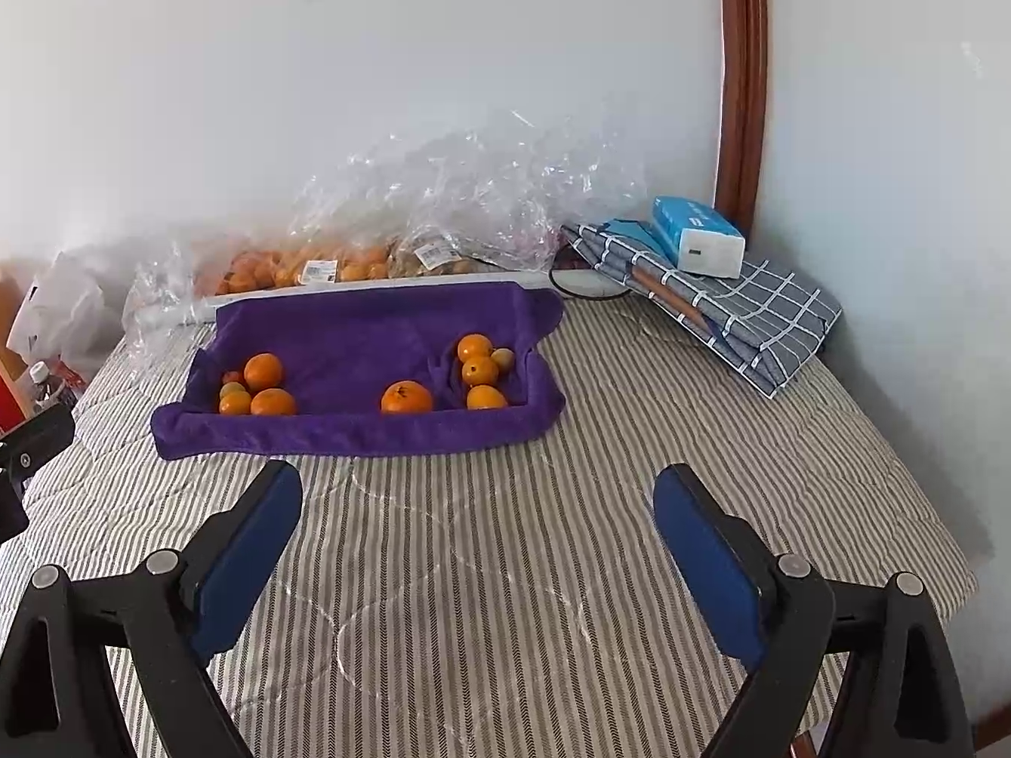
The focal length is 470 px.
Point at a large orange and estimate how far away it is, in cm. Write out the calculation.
Location: (408, 395)
Endpoints: (383, 396), (431, 396)
Apparent size = 431 − 383 = 48 px
True size ≈ 4.0 cm
Distance = focal length × true size ÷ apparent size = 470 × 4.0 ÷ 48 = 39.2 cm
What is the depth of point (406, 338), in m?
0.485
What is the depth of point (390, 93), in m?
0.568
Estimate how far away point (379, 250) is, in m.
0.609
